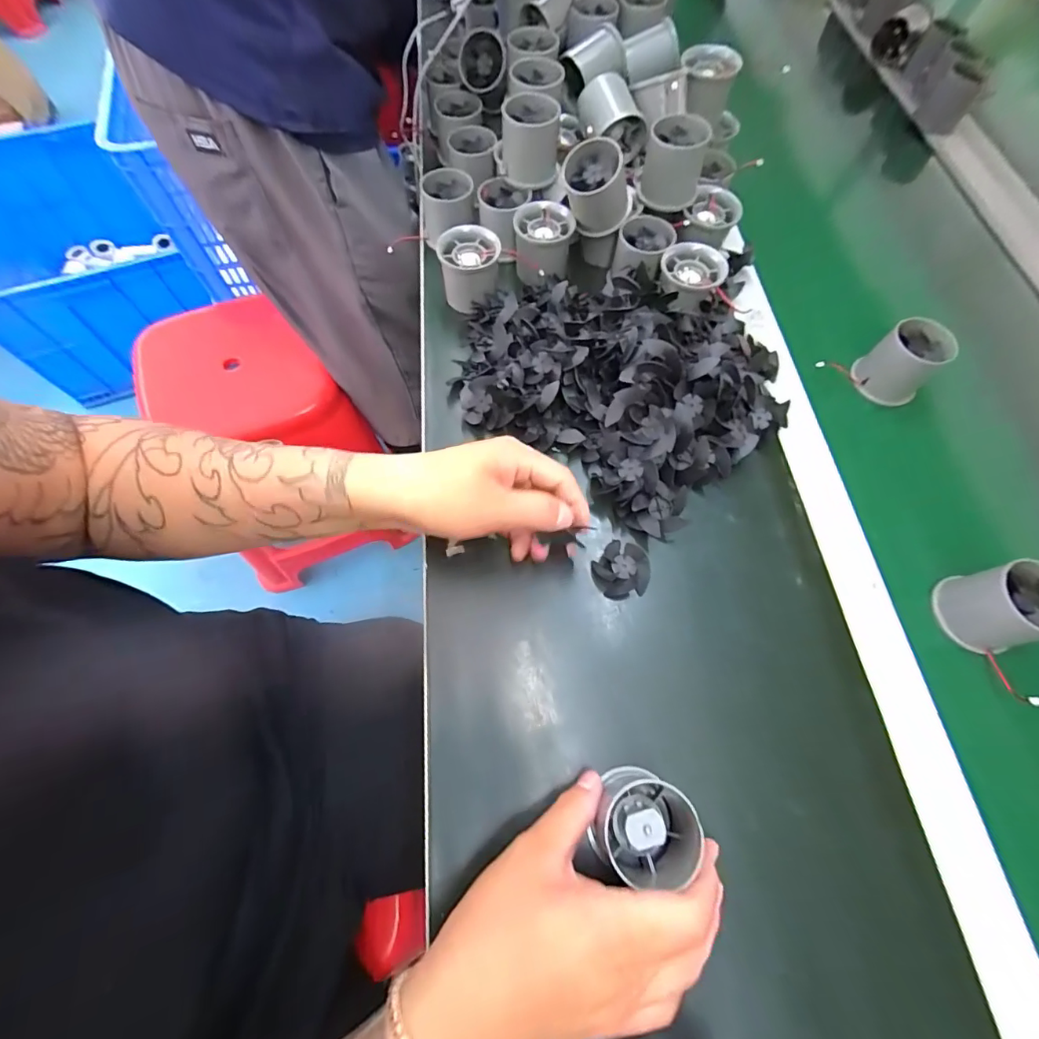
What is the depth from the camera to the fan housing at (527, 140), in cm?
45.1
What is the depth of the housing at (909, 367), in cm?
41.8
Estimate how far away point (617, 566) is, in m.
0.340
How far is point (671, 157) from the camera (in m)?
0.407
